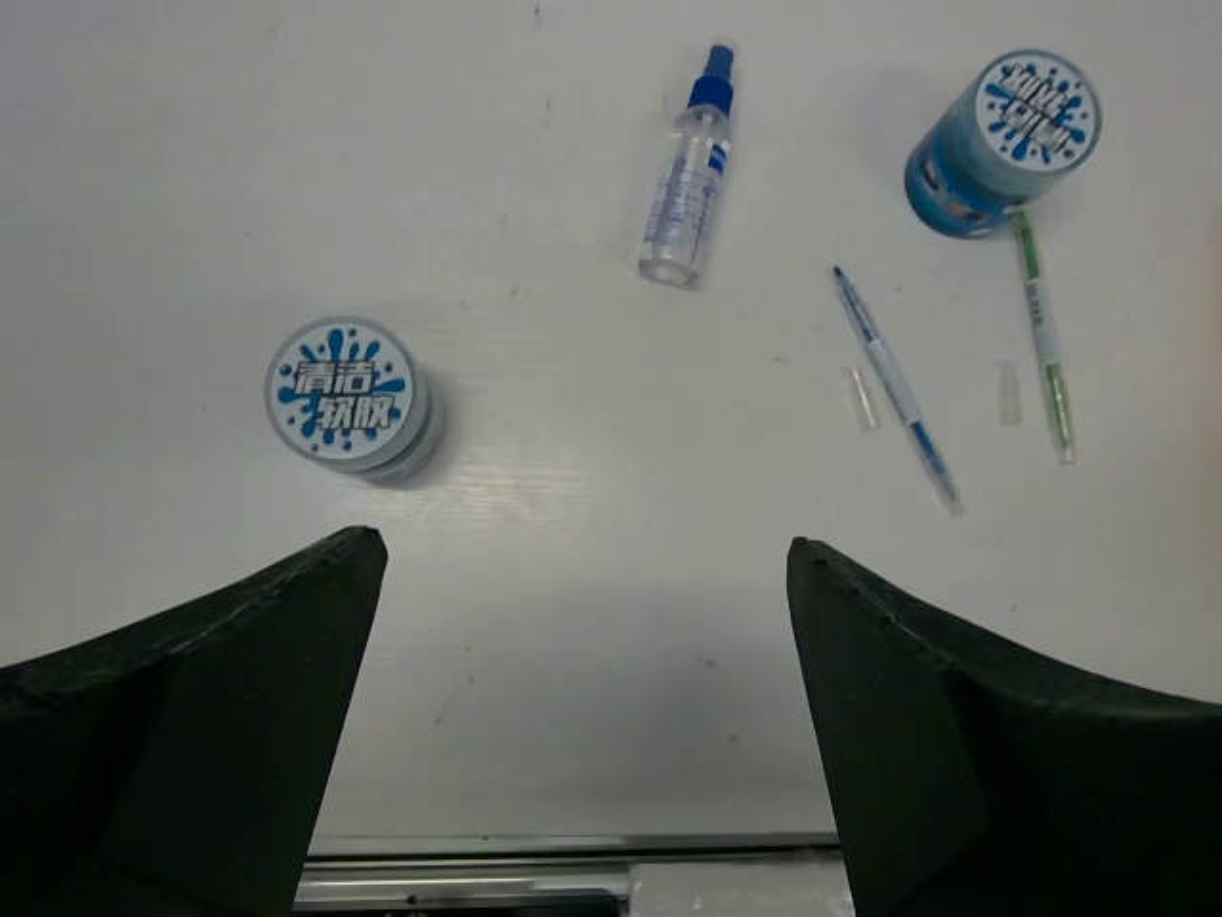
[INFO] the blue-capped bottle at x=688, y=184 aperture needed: 3 centimetres
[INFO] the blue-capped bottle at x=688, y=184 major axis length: 13 centimetres
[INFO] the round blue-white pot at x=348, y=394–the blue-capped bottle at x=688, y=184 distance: 19 centimetres
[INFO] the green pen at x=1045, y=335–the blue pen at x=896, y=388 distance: 9 centimetres
